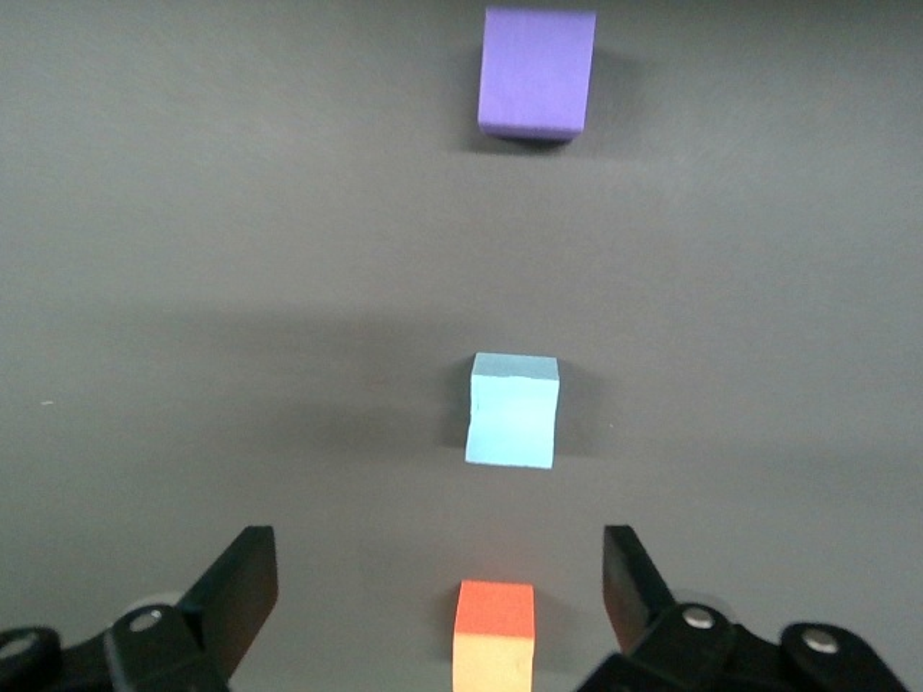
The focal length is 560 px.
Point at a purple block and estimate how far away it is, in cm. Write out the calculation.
Position in the image: (537, 58)
Edge pixels: (482, 69), (589, 77)
Apparent size = √((589 - 482)² + (77 - 69)²) = 107 px
Actual size ≈ 6.0 cm
Distance from the camera = focal length × actual size / apparent size = 560 × 6.0 / 107 = 31.4 cm
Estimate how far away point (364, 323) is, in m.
0.420
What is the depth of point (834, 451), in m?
0.413
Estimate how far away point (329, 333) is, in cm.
42.5
